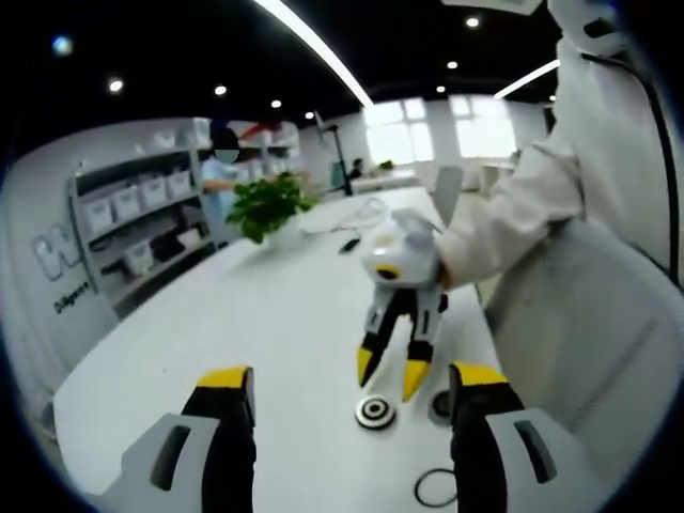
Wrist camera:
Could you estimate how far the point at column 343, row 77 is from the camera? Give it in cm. 267.0 cm
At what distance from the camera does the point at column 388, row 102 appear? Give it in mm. 4246 mm
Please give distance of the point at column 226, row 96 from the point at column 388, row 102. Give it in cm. 350.2 cm
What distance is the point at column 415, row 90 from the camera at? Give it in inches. 154.7 in
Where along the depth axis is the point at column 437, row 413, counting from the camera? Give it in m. 0.184 m
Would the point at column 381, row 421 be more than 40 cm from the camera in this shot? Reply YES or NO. NO
